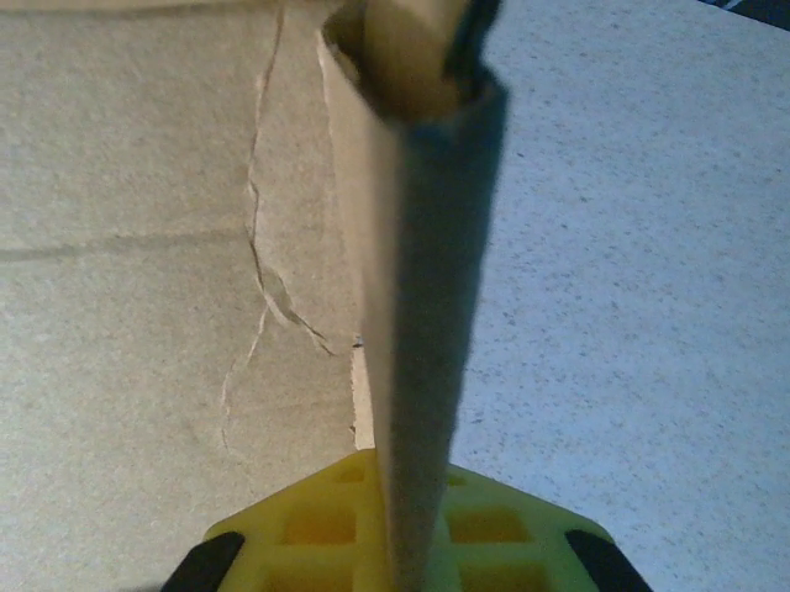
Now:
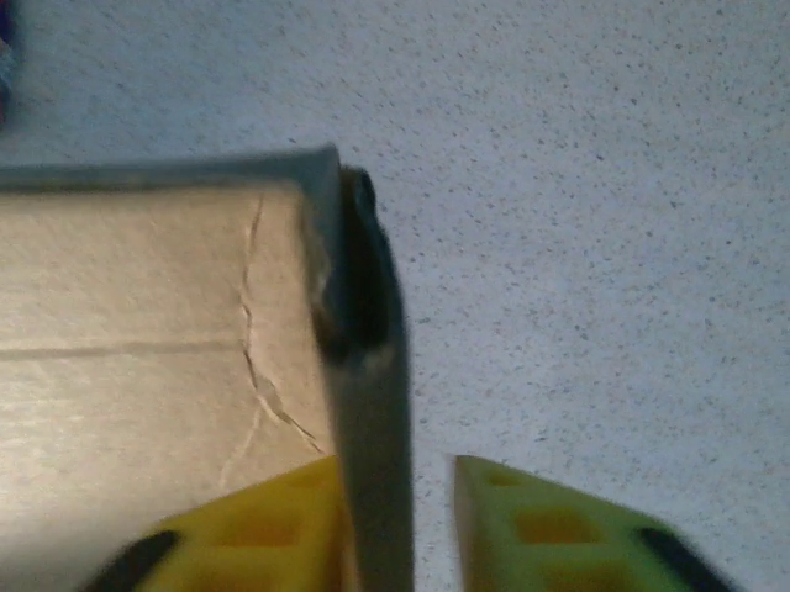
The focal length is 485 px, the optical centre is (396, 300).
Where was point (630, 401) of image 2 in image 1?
[552, 379]
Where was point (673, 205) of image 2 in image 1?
[583, 199]
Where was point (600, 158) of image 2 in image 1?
[521, 155]
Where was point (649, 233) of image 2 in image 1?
[564, 226]
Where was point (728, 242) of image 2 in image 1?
[627, 233]
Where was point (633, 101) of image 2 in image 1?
[547, 103]
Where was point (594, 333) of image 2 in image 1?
[520, 319]
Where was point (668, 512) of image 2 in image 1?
[586, 475]
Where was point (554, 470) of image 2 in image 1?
[490, 448]
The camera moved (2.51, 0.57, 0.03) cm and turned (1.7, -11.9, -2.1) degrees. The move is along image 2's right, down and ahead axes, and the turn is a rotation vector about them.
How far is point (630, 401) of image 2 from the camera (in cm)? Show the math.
Match in image 1: (552, 379)
Lens distortion: small
With the camera's turn undone = (552, 379) rotated by (-1.7, 11.9, 2.1) degrees = (671, 410)
Disparity in x = 671 − 630 = 41 px
Pixels from centre = 671 − 396 = 275 px
Depth = (focal length × move right − pixels from centre × move ahead) ÷ disparity = (485 × 2.51 − 275 × 0.03) ÷ 41 = (1217.35 − 8.25) ÷ 41 = 1209.1 ÷ 41 = 29.5 cm
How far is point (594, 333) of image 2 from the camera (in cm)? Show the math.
Match in image 1: (520, 319)
Lens distortion: small
With the camera's turn undone = (520, 319) rotated by (-1.7, 11.9, 2.1) degrees = (634, 342)
Disparity in x = 634 − 594 = 40 px
Pixels from centre = 634 − 396 = 238 px
Depth = (focal length × move right − pixels from centre × move ahead) ÷ disparity = (485 × 2.51 − 238 × 0.03) ÷ 40 = (1217.35 − 7.14) ÷ 40 = 1210.21 ÷ 40 = 30.3 cm
